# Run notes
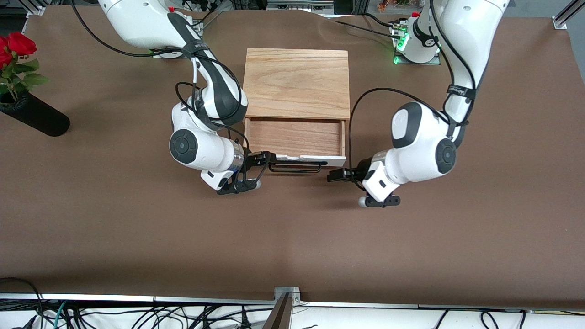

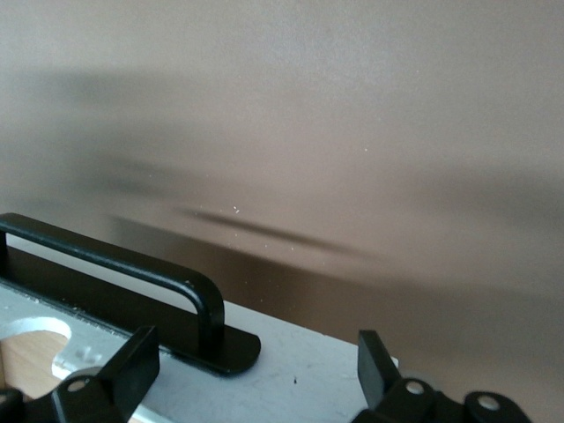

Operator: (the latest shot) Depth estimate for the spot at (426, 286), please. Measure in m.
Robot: Approx. 0.260 m.
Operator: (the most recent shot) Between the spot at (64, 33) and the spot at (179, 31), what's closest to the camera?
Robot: The spot at (179, 31).
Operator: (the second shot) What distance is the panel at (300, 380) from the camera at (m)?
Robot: Approx. 0.153 m.
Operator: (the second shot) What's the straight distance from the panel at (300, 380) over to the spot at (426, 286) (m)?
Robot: Approx. 0.149 m.
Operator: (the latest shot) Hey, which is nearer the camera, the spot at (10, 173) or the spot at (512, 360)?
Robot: The spot at (512, 360).
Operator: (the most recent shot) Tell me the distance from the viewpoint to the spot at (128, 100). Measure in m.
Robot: Approx. 0.318 m.
